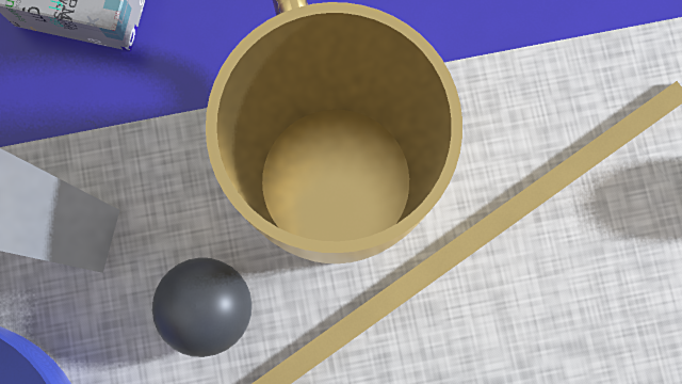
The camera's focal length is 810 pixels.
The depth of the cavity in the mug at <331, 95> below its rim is 10.1 cm.
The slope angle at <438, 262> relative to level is 0 deg.
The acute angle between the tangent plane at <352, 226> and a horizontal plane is 0 deg.
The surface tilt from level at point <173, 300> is 26 deg.
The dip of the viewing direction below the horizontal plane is 81 deg.
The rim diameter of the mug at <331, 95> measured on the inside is 7.3 cm.
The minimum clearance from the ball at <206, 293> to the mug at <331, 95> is 2.0 cm.
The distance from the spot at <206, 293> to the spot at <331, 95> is 9.8 cm.
